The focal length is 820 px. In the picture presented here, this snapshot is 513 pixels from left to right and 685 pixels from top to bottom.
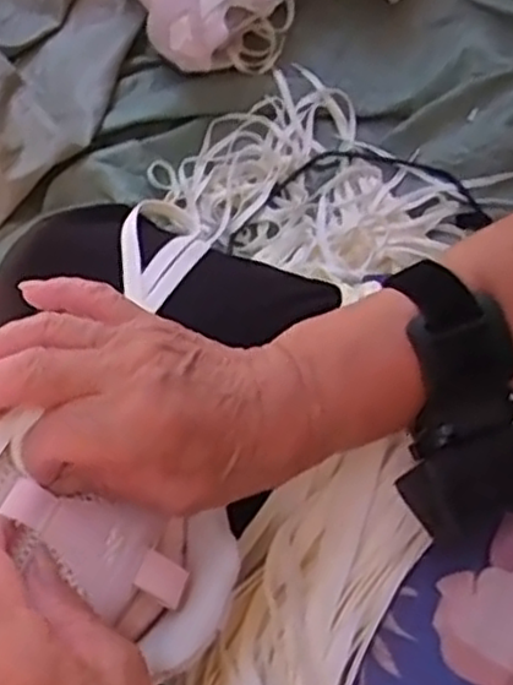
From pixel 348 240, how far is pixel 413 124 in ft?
0.556

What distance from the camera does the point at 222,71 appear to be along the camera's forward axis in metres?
0.884

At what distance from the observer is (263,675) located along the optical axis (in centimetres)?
36.4

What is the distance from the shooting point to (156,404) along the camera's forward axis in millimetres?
291

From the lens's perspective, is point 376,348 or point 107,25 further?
point 107,25

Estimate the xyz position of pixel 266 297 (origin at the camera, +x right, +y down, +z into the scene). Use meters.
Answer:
(0.004, -0.022, 0.398)

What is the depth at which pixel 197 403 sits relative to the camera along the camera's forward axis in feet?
0.963

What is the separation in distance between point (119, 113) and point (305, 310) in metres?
0.543

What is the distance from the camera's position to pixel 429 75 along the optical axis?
3.068 ft

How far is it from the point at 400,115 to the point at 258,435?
66.2 centimetres

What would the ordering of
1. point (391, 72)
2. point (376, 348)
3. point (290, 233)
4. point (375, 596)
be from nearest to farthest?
point (376, 348) < point (375, 596) < point (290, 233) < point (391, 72)

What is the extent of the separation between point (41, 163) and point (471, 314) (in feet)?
1.837

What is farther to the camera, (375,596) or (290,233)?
(290,233)

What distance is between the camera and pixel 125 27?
832 millimetres

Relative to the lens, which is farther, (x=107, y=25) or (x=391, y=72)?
(x=391, y=72)

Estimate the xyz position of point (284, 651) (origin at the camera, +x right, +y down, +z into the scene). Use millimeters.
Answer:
(11, 130, 364)

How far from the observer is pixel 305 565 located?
0.378 metres

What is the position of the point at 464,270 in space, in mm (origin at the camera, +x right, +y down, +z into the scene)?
(80, -29, 323)

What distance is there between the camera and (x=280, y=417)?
0.310 meters

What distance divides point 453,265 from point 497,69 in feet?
2.297

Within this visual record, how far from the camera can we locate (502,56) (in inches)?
36.78

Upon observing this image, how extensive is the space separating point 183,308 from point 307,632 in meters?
0.149

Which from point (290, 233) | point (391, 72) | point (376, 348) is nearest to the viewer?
point (376, 348)
